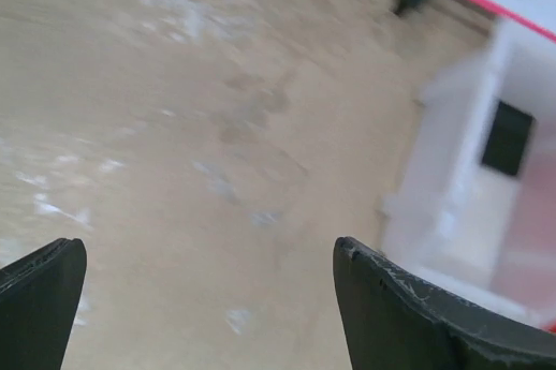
Robot, how far forward along the gripper's axis is the white bin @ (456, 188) from your fingertips? (in millimeters) Reply in plain English. -> Approx. 90 millimetres.
Would the gripper have to move left or right to meet the black card? Reply in plain English. -> Right!
How far is it, along the gripper's heading, from the fingertips to the black card? (in millimeters) Reply in plain English. -> It's 181 millimetres.
Relative to the gripper, is the white bin on the left? -> no
